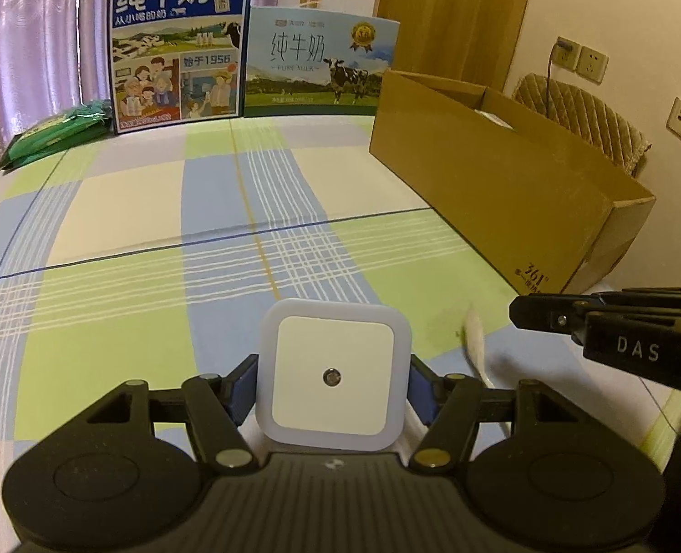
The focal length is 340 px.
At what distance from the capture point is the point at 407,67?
0.708 meters

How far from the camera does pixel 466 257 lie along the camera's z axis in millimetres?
333

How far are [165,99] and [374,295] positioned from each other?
0.461 m

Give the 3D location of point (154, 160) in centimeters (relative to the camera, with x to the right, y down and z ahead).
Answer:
(-24.9, -15.6, 38.9)

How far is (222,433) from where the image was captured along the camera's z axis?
0.221 feet

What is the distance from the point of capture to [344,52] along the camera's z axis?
502 millimetres

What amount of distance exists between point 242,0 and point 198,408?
55.9cm

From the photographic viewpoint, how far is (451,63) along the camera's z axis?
2.440 feet

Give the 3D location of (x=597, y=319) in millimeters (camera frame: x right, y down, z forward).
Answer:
(92, 15, 95)

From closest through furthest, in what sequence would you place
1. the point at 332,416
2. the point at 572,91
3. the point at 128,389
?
the point at 128,389
the point at 332,416
the point at 572,91

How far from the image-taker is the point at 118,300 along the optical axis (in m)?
0.229

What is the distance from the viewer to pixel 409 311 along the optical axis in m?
0.268

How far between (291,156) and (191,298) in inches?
10.52

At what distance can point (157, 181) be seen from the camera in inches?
13.88

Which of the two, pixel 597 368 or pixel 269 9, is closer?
pixel 597 368

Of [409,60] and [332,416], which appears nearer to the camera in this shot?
[332,416]

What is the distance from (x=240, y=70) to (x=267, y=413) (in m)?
0.533

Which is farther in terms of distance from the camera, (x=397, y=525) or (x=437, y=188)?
(x=437, y=188)

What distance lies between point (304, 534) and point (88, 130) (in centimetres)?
61.4

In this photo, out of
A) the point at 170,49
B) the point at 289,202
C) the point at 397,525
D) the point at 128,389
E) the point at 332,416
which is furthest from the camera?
the point at 170,49

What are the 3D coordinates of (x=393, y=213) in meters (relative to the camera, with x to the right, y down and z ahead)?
(0.059, -0.071, 0.371)

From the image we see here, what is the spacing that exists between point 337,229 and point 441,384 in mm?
241

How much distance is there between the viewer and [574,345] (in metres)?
0.260
